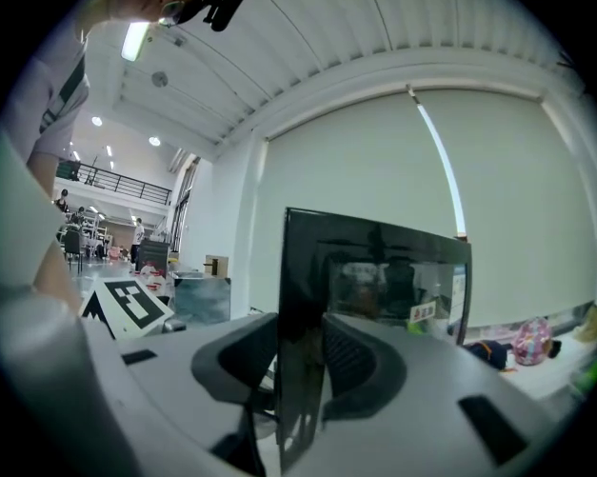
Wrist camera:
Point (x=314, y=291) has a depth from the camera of 11 centimeters.
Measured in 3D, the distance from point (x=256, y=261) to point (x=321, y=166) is 110 centimeters.
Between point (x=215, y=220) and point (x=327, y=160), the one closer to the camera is point (x=327, y=160).
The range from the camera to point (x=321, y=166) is 118 centimeters.
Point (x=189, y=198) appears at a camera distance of 270 centimeters.
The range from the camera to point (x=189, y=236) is 230 centimeters.
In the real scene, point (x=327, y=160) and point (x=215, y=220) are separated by 148 centimeters, point to point.
